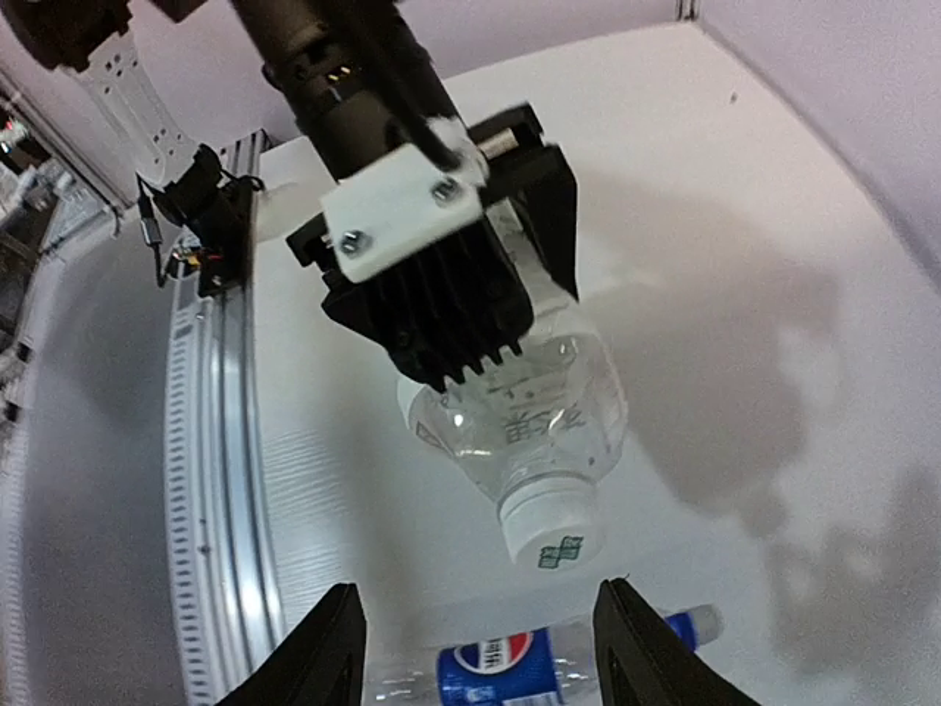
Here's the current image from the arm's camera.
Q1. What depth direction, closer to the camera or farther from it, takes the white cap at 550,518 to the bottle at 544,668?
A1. farther

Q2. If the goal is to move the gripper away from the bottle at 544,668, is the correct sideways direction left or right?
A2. left

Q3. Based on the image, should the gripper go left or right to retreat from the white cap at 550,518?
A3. left

